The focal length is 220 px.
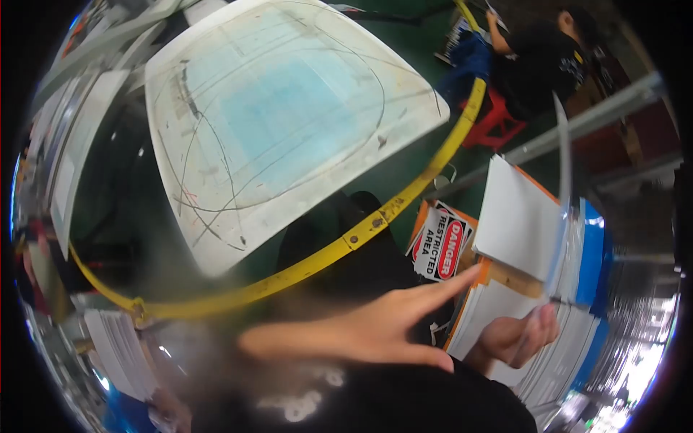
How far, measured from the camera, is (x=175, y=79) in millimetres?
361

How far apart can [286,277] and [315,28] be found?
2.046 feet

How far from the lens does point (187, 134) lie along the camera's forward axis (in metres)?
0.35

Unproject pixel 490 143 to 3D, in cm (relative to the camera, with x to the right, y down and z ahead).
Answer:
(92.3, -50.9, 118.9)

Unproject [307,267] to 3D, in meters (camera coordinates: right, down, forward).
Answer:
(-0.099, 0.109, 0.499)

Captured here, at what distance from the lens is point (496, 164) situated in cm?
46.8

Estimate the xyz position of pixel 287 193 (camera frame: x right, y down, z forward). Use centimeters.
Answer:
(-10.5, -4.4, 35.5)

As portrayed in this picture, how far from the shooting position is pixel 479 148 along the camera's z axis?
4.075 ft

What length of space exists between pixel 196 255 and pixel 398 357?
37.1cm

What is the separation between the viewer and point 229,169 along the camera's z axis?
35.2cm

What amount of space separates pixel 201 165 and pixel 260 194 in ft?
0.50

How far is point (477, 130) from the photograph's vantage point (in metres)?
1.12

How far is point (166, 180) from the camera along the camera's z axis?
0.34 m

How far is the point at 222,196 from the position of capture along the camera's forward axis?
347 millimetres

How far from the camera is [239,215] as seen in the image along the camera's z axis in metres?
0.35
